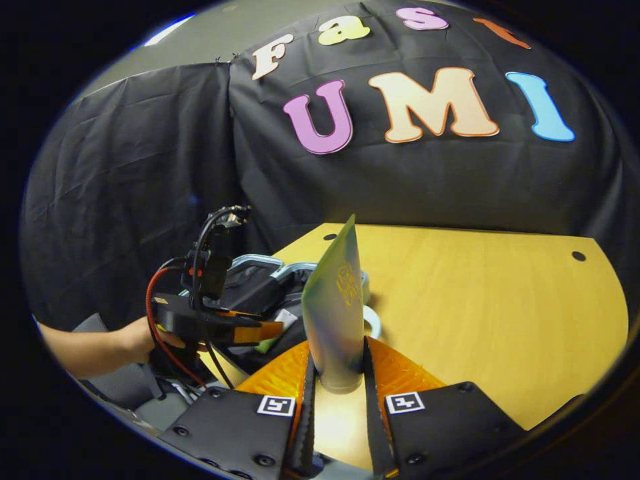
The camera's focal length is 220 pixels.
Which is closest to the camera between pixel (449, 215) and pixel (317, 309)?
Pixel (317, 309)

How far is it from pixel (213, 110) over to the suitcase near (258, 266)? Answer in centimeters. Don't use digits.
Eighty-nine centimetres

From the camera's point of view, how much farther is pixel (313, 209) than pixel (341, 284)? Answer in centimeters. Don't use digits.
Seventy-eight centimetres

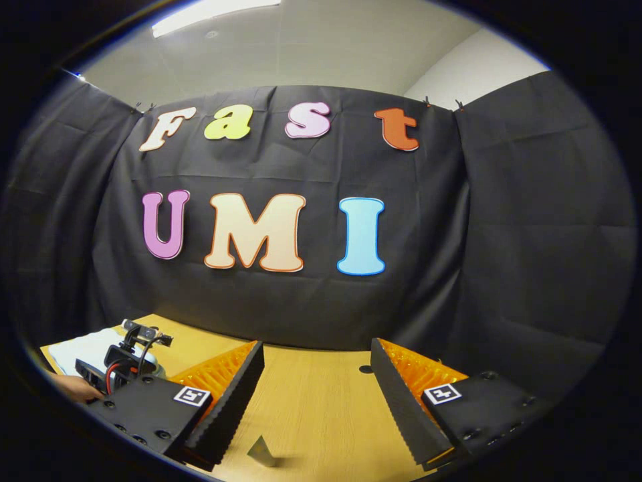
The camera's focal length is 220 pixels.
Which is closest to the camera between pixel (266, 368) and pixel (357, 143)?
Pixel (266, 368)

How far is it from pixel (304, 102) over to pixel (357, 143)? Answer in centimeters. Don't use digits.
Thirty-five centimetres

